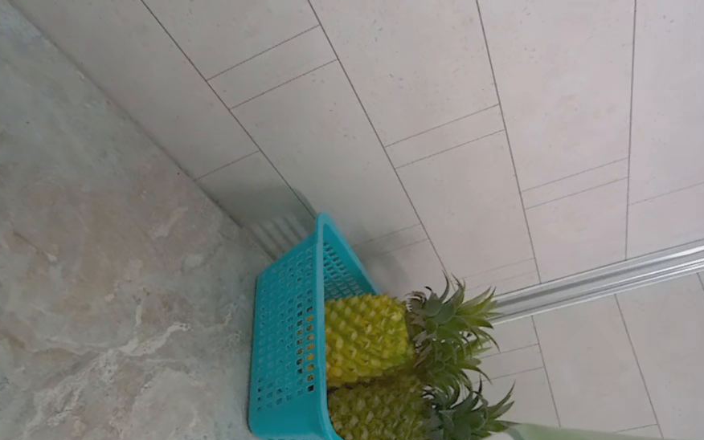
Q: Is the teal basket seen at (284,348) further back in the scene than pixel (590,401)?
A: no
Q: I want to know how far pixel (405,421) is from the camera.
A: 59.6 centimeters
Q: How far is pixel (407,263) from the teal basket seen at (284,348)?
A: 28.1 centimeters
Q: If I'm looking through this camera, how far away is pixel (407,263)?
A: 76.8 centimeters
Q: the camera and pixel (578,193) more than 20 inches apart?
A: yes
